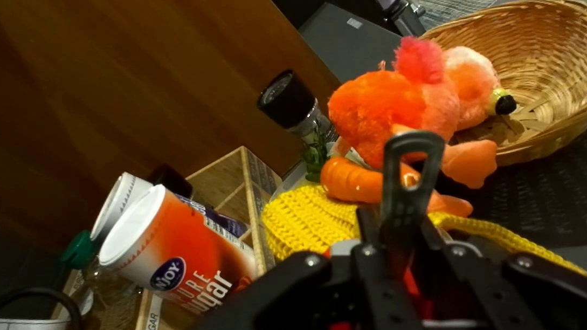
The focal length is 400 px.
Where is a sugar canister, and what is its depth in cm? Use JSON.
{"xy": [191, 251], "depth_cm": 31.1}
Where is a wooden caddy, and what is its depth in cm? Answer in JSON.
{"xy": [260, 183], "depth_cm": 50.1}
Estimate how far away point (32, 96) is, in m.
0.479
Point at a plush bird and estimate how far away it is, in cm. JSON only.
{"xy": [390, 105], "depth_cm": 30.6}
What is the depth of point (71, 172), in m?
0.540
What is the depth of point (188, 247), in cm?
30.9
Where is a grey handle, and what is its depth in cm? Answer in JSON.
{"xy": [406, 208], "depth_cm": 14.2}
